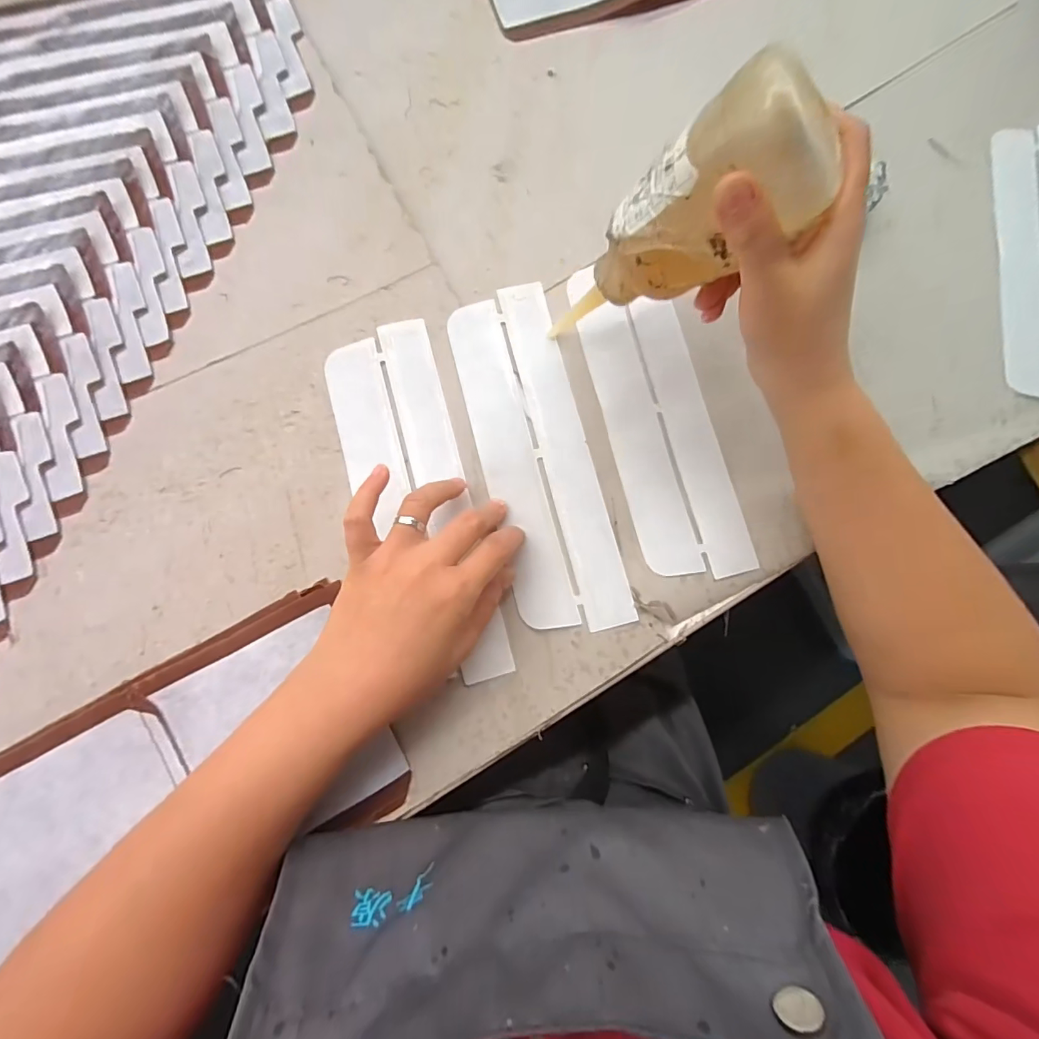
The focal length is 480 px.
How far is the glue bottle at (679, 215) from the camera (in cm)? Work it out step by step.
Edge pixels: (797, 59), (550, 337)
Real size ≈ 18.6 cm
Size in the image = √((797 − 550)² + (337 − 59)²) = 372 px
Distance from the camera = focal length × real size ÷ size in the image = 480 × 18.6 ÷ 372 = 24.0 cm
